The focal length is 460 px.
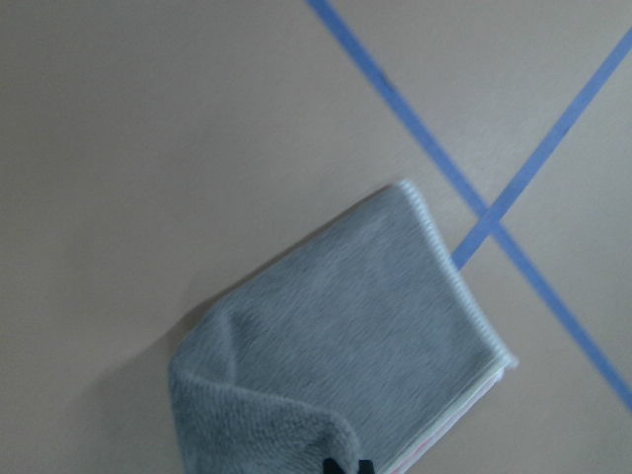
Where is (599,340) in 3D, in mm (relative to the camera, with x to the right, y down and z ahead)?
(174, 62, 280)

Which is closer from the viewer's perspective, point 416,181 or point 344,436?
point 344,436

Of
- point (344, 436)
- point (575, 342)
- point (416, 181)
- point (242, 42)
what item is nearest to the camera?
point (344, 436)

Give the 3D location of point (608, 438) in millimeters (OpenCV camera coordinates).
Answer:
(179, 122, 279)

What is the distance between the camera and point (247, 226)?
0.21m

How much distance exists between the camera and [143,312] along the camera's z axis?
0.19 m

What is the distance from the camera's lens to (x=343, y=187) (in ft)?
0.75

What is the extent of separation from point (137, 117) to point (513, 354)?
230mm

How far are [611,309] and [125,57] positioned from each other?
30.6cm

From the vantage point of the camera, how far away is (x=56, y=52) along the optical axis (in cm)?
18.9

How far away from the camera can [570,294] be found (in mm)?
275

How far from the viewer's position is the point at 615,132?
295 millimetres

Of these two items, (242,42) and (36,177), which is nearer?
(36,177)

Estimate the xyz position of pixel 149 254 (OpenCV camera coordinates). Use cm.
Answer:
(-7.1, 0.7, 19.7)

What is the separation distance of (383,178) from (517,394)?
144 millimetres

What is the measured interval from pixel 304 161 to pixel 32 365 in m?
0.14

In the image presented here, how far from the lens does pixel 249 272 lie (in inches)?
8.29

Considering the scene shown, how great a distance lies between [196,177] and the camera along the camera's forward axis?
0.672 feet

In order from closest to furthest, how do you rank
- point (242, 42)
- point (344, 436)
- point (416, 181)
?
point (344, 436)
point (242, 42)
point (416, 181)

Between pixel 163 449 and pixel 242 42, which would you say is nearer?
pixel 163 449

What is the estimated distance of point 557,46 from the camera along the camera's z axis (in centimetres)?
28.2

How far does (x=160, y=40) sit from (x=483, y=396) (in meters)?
0.24

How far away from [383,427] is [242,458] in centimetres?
7.7
